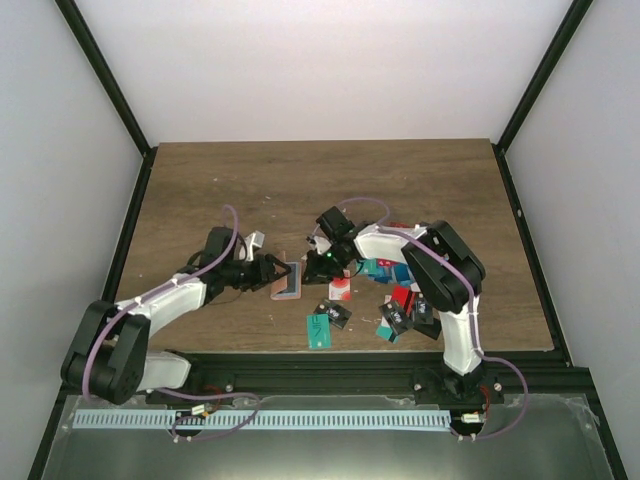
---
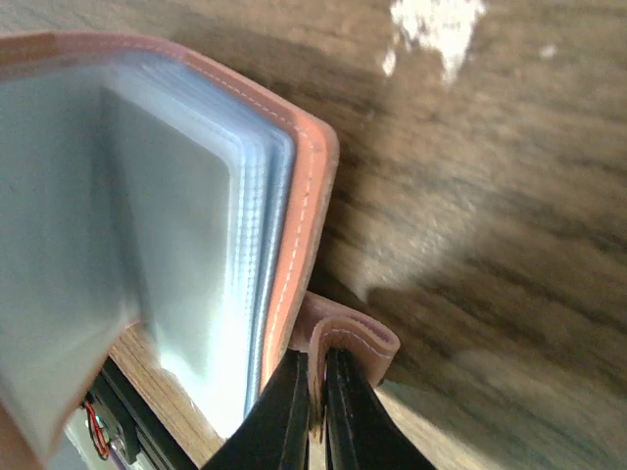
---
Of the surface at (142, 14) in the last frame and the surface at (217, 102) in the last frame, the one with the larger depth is the surface at (142, 14) in the last frame.
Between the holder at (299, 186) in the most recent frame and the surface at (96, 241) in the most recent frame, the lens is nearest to the holder at (299, 186) in the most recent frame.
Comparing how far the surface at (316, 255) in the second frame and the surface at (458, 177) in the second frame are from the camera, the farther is the surface at (316, 255) in the second frame.
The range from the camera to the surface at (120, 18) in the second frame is 116 mm.
